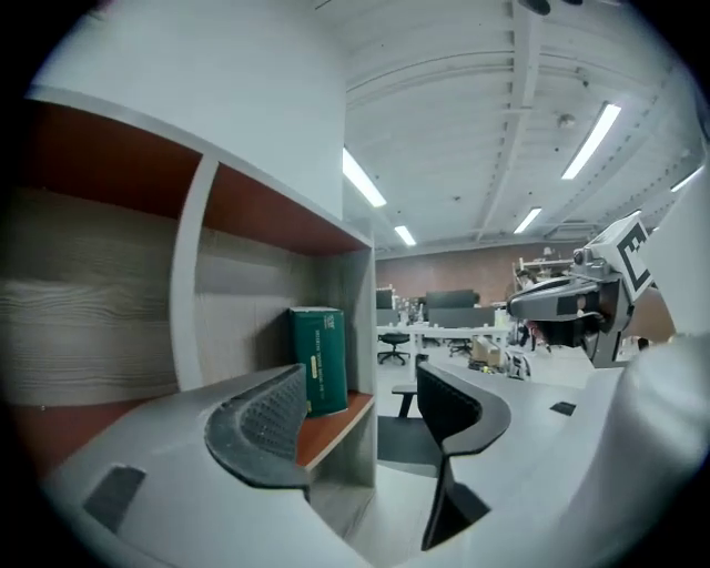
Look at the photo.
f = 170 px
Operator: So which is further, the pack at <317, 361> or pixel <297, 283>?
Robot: pixel <297, 283>
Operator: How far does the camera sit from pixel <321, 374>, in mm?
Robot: 220 mm
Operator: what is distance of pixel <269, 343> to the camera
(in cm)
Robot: 24.8 cm
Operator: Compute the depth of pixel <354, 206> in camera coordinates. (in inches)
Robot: 119.6 in
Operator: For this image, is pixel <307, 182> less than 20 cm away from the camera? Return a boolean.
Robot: false
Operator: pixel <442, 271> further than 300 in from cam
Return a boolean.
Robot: false
